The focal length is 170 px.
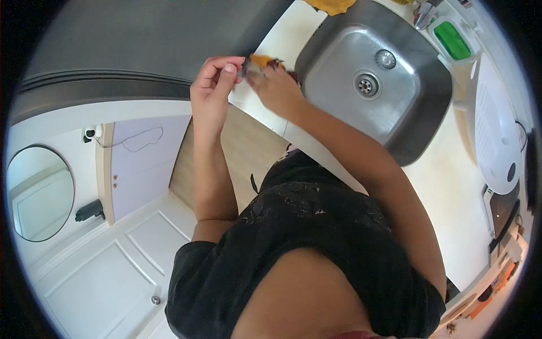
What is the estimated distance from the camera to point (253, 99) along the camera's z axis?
37.3 cm

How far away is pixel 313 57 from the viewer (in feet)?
1.490

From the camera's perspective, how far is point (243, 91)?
0.371 meters

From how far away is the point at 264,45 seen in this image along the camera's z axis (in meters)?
0.327

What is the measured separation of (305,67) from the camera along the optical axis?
1.528ft

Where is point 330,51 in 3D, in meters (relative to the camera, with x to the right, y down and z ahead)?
(0.188, -0.391, 0.444)

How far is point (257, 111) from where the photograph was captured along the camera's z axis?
38.0 centimetres

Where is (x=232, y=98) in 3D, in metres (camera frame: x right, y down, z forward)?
(-0.097, -0.177, 0.387)

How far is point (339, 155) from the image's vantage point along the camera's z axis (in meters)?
0.299

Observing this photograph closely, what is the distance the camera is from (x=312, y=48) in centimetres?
44.0

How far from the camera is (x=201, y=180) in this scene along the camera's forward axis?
0.899 ft

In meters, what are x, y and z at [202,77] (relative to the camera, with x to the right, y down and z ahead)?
(-0.091, -0.122, 0.186)
